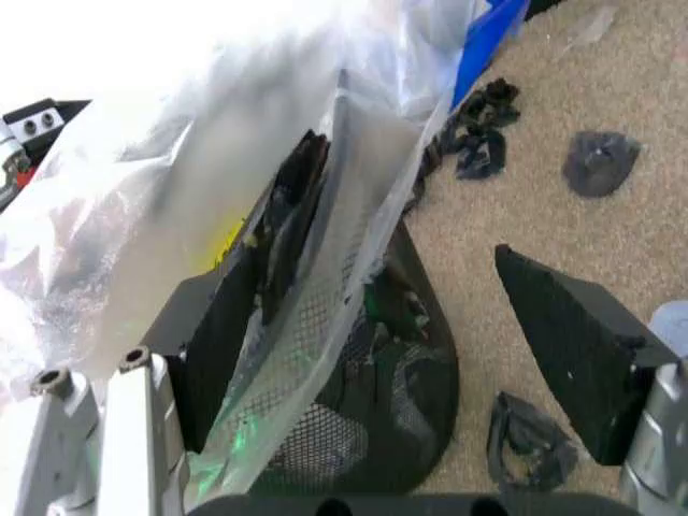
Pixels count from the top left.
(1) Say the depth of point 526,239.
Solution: 364 millimeters.
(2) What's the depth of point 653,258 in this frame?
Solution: 298 millimeters.
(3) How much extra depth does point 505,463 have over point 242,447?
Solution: 157 millimeters.
